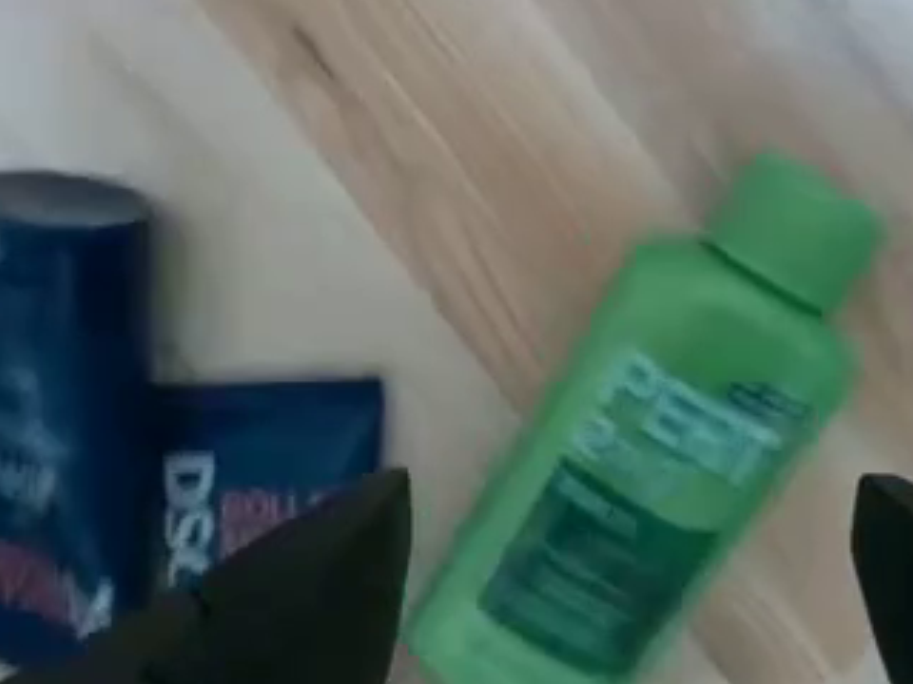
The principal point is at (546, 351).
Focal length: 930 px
**Give three numbers, x, y, z, in millimeters: the position of the bright green travel bottle relative to the camera, with axes x forward, y right, z down.**
133, 23, 4

**What is the position of the navy shave-butter tube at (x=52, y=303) in millimeters, measured from the camera along the axes x forward, y right, z down?**
146, -78, -8

